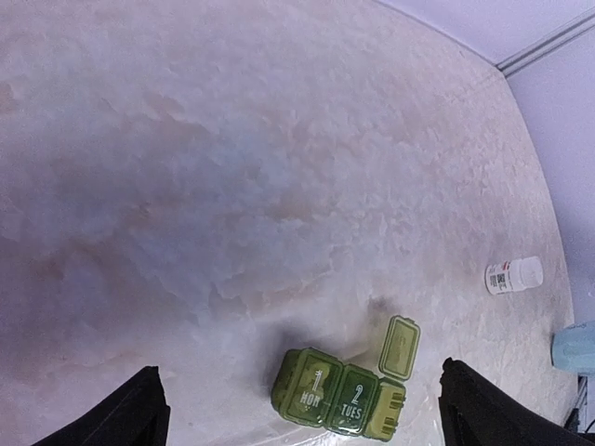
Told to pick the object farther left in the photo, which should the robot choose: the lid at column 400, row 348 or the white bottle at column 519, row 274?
the lid

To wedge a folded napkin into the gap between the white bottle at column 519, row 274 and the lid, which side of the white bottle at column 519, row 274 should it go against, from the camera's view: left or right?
left

